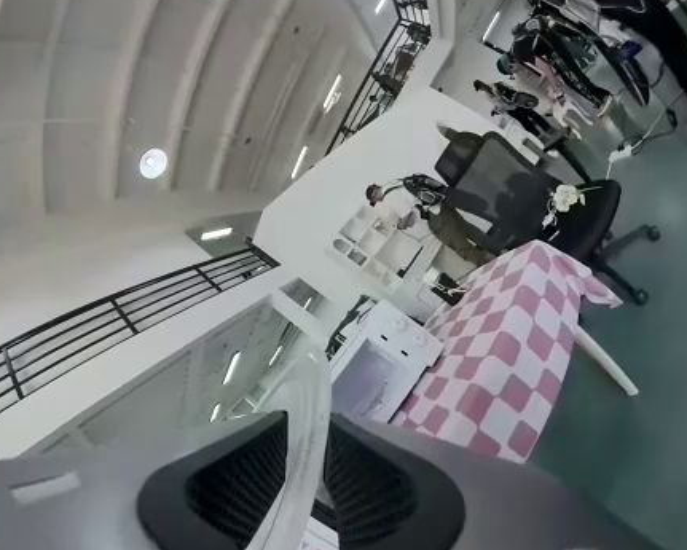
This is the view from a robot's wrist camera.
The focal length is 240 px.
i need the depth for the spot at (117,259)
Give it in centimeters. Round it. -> 294 cm
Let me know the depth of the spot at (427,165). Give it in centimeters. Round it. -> 330 cm
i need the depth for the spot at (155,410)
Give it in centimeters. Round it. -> 283 cm
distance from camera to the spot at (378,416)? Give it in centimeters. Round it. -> 66 cm
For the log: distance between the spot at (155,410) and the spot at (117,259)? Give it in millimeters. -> 2632 mm
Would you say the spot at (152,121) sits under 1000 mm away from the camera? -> no
